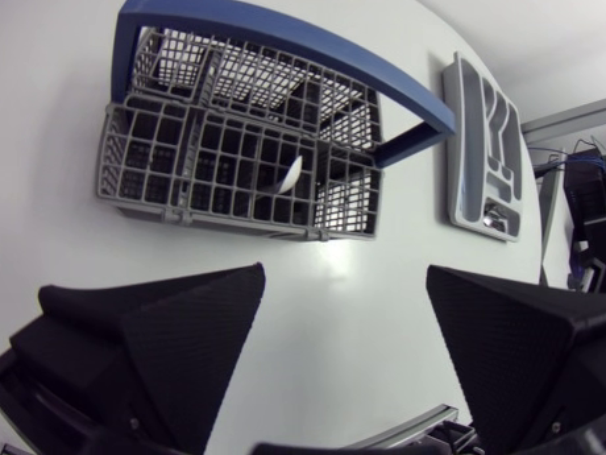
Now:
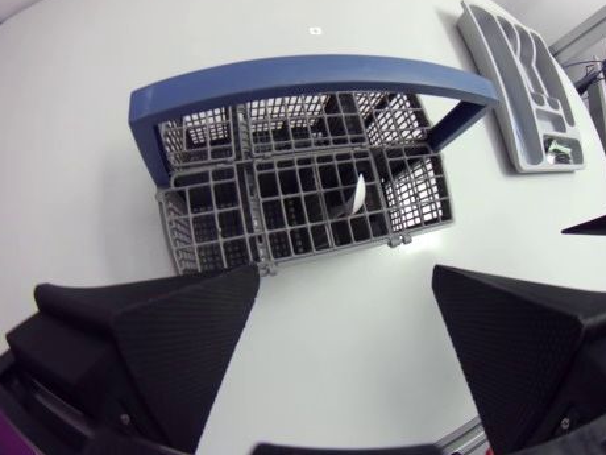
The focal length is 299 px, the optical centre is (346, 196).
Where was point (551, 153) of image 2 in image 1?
[489, 217]
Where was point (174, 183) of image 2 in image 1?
[127, 102]
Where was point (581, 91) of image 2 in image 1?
[537, 175]
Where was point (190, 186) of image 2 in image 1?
[140, 110]
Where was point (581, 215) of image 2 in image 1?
hidden
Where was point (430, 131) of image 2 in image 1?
[379, 146]
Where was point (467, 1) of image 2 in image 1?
[460, 54]
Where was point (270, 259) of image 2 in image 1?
[187, 207]
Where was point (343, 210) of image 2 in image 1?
[271, 187]
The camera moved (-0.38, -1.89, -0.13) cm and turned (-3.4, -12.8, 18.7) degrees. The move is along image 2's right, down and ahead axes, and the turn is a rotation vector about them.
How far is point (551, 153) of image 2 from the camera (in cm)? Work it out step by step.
Match in image 1: (489, 217)
Lens distortion: too large to triangulate
Depth ≈ 49.4 cm
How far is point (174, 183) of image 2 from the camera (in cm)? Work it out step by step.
Match in image 1: (127, 102)
Lens distortion: too large to triangulate
Depth ≈ 17.5 cm
